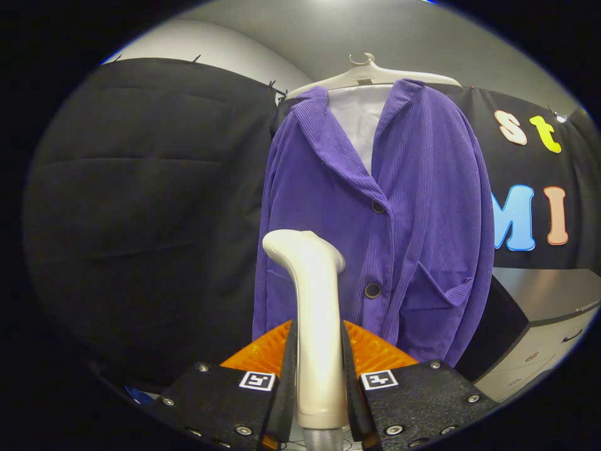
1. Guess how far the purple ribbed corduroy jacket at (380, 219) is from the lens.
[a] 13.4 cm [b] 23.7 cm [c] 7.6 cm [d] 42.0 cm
b
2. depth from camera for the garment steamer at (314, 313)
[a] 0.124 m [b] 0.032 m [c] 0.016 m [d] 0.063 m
a
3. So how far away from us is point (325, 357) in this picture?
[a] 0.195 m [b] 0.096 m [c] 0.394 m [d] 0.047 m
b
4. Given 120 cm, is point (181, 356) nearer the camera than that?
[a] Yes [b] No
a
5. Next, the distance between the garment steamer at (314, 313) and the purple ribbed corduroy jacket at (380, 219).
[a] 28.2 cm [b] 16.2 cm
b
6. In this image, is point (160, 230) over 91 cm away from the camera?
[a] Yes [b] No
b
